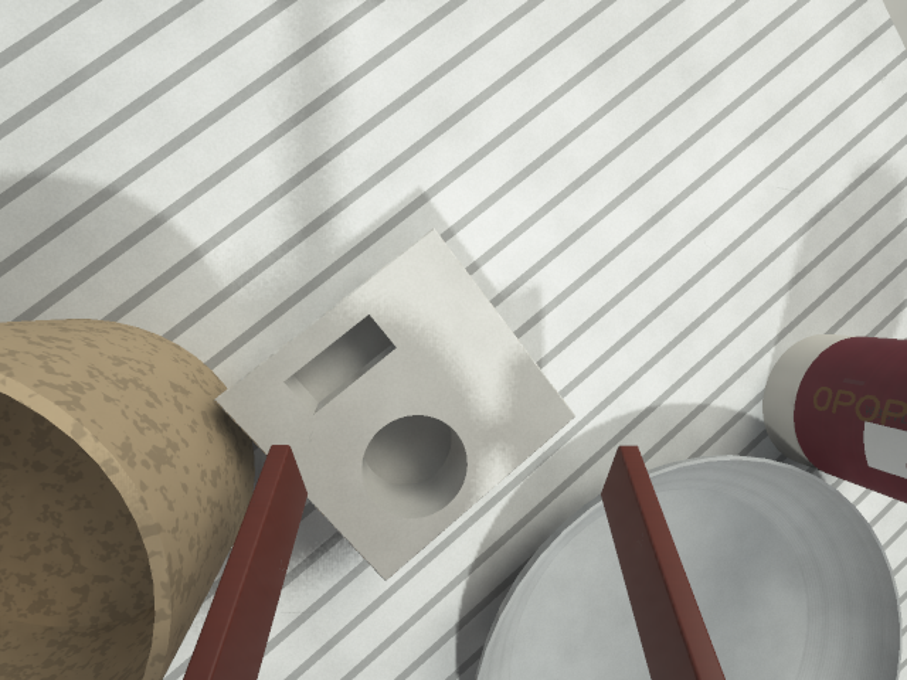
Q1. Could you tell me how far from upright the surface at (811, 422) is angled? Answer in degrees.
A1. 0

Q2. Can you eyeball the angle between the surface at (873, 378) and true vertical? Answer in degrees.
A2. 0

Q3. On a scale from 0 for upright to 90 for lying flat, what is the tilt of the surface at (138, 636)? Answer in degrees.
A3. 0

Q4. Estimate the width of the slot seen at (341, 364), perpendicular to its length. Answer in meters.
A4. 0.013

